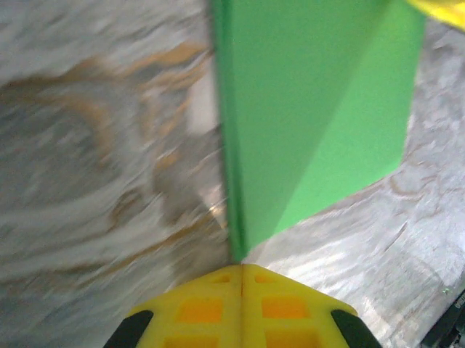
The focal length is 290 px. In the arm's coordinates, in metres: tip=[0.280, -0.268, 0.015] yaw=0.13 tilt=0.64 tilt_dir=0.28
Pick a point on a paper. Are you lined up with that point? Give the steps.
Paper: pixel (312, 109)
Going straight down, the gripper lands at: (237, 278)
Offset right in the picture ≈ 0.028 m
Offset up in the picture ≈ 0.054 m
Picture right, in the arm's axes = (cos(yaw), sin(yaw)) = (cos(0.13), sin(0.13)) = (0.992, 0.130)
Picture up, in the arm's axes = (-sin(yaw), cos(yaw)) = (-0.130, 0.992)
Move = offset right × picture right + offset up × picture up = 0.028 × (0.992, 0.130) + 0.054 × (-0.130, 0.992) = (0.021, 0.057) m
Goal = tip + move = (0.280, -0.268) + (0.021, 0.057) = (0.301, -0.211) m
Length of the move = √(0.021² + 0.057²) = 0.061 m
Lined up (within 0.02 m)? 0.061 ≥ 0.02, so no
